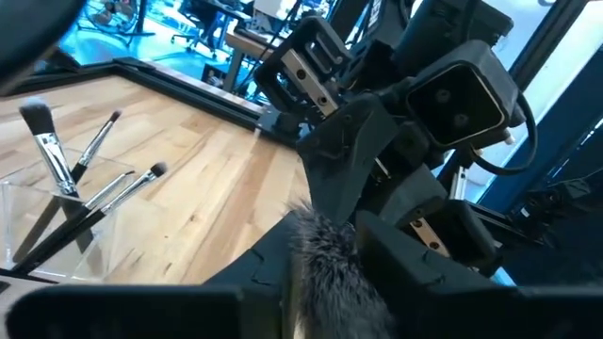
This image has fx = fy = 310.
point-to-point distance point (220, 147)–point (360, 160) (m)	0.408
which farther point (186, 47) vs point (576, 179)	point (186, 47)
point (82, 229) depth (from camera) (m)	0.201
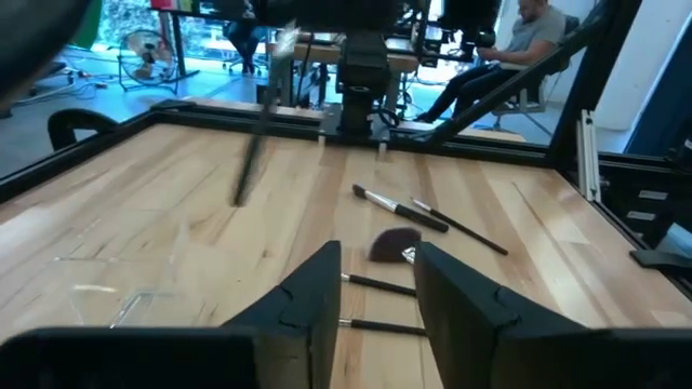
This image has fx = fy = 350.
point-to-point distance point (333, 281)–point (321, 137) (m)	0.562
which farther point (311, 203) vs point (251, 111)	point (251, 111)
point (306, 344) depth (from camera) (m)	0.057
